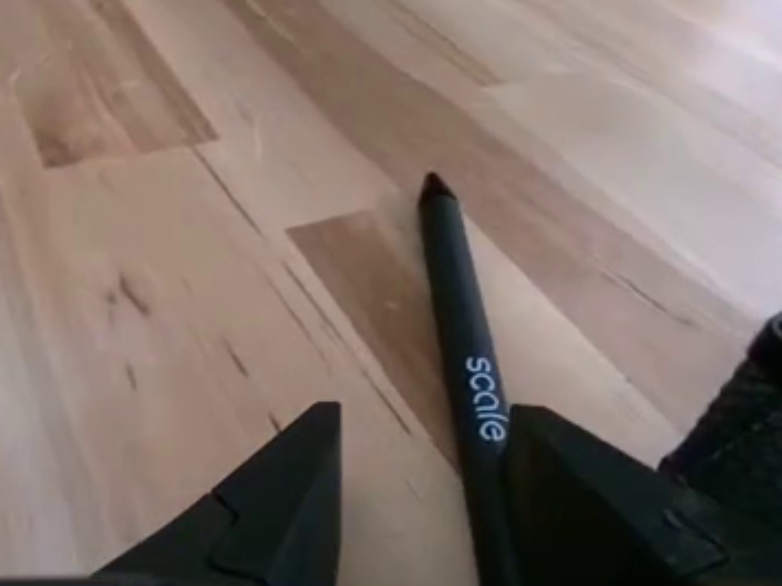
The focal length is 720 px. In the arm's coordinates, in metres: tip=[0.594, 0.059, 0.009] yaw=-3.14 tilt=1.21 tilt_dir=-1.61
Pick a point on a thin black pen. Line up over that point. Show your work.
Thin black pen: pixel (466, 385)
Spot straight below the gripper: (420, 480)
Gap right in the image ≈ 0.008 m
Gap up in the image ≈ 0.018 m
Image right, in the arm's axes = (cos(yaw), sin(yaw)) = (cos(-3.14), sin(-3.14)) = (-1.000, -0.002)
Image up, in the arm's axes = (-sin(yaw), cos(yaw)) = (0.002, -1.000)
Move = gap right * image right + gap up * image up = 0.008 * (-1.000, -0.002) + 0.018 * (0.002, -1.000) = (-0.008, -0.018) m
Goal = tip + move = (0.594, 0.059) + (-0.008, -0.018) = (0.586, 0.041) m
Length of the move = sqrt((-0.008)^2 + (-0.018)^2) = 0.01970 m
Lined up before moving (within 0.02 m)? 0.01970 < 0.02, so yes
